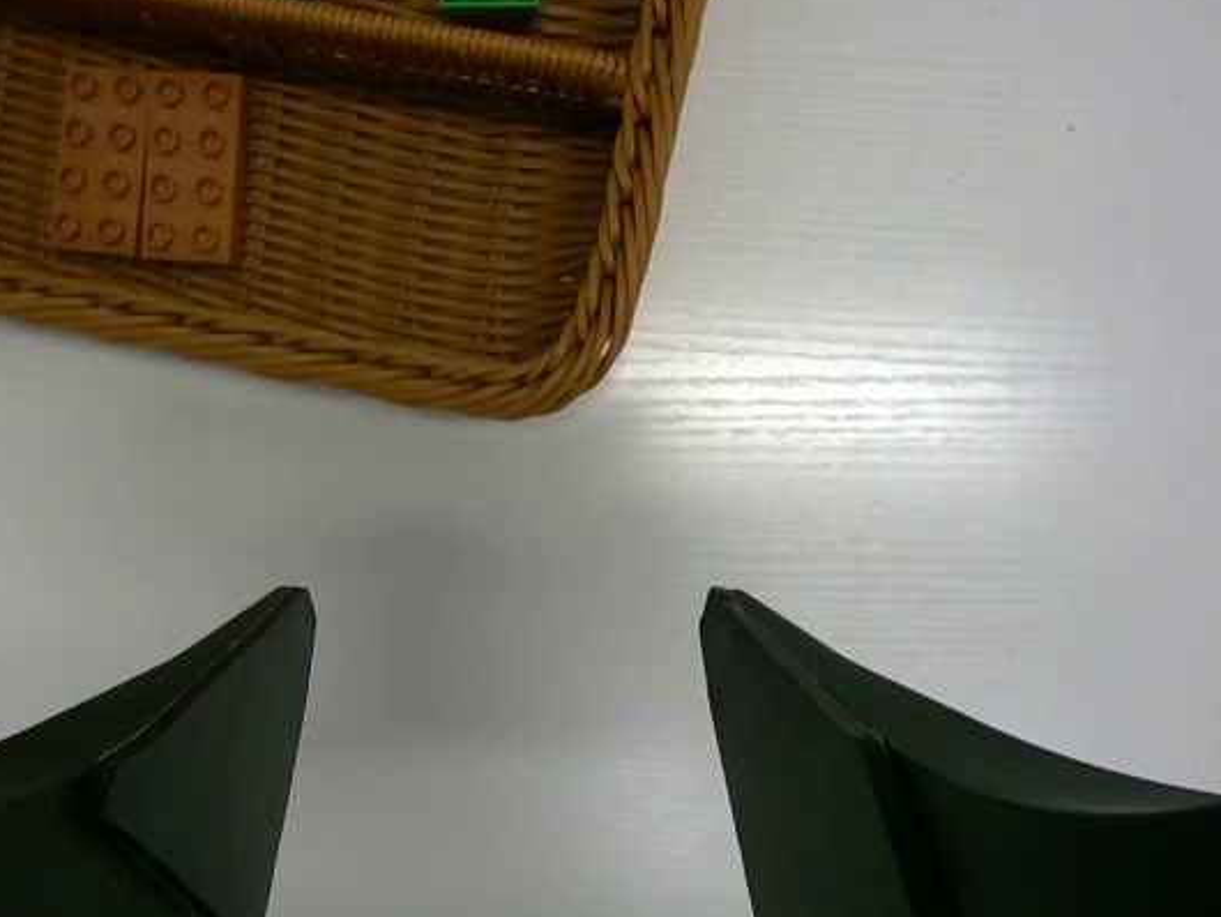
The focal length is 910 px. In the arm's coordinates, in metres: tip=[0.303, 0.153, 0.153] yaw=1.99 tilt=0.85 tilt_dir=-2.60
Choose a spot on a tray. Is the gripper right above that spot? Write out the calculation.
Tray: at (454, 180)
Going straight down, the gripper lands at: (572, 529)
Offset right in the picture ≈ -0.039 m
Offset up in the picture ≈ 0.119 m
Picture right, in the arm's axes = (cos(yaw), sin(yaw)) = (cos(1.99), sin(1.99)) = (-0.407, 0.913)
Picture up, in the arm's axes = (-sin(yaw), cos(yaw)) = (-0.913, -0.407)
Move = offset right × picture right + offset up × picture up = -0.039 × (-0.407, 0.913) + 0.119 × (-0.913, -0.407) = (-0.093, -0.084) m
New position = tip + move = (0.303, 0.153) + (-0.093, -0.084) = (0.210, 0.069) m
Length of the move = √((-0.093)² + (-0.084)²) = 0.125 m
Lined up (within 0.02 m)? 0.125 ≥ 0.02, so no
